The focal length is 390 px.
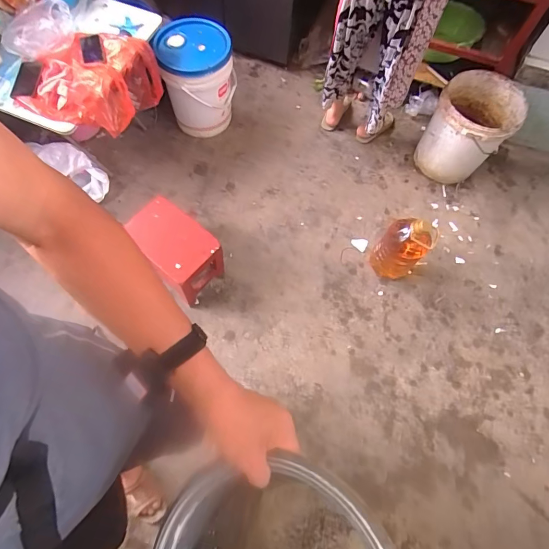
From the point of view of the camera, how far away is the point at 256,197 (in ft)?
5.53

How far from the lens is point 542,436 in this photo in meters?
1.41

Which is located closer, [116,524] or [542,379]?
[116,524]

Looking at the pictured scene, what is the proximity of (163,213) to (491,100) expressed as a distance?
59.35 inches

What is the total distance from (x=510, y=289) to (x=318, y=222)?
32.98 inches

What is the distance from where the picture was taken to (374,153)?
6.201 feet

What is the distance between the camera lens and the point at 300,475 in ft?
1.38

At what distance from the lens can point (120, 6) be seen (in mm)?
1446

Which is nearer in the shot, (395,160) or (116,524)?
(116,524)

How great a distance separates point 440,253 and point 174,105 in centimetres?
133.7

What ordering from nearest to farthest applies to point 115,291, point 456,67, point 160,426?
point 115,291
point 160,426
point 456,67

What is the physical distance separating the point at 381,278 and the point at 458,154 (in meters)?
0.63

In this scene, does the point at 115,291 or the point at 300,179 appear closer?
the point at 115,291

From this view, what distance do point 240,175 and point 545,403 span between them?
1476 mm

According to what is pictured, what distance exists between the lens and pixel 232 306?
4.953 ft

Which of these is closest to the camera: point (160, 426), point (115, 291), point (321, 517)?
point (115, 291)

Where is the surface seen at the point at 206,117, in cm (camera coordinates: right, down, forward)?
(-30.2, -69.7, 167.1)

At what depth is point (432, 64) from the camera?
6.052ft

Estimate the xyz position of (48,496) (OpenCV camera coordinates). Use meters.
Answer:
(-0.220, 0.216, 0.380)

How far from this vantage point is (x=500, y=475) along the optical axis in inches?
53.08

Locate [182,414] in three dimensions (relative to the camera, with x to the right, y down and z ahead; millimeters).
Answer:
(-176, 265, 746)

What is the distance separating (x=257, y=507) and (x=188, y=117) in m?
1.60

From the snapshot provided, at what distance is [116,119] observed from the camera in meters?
1.23
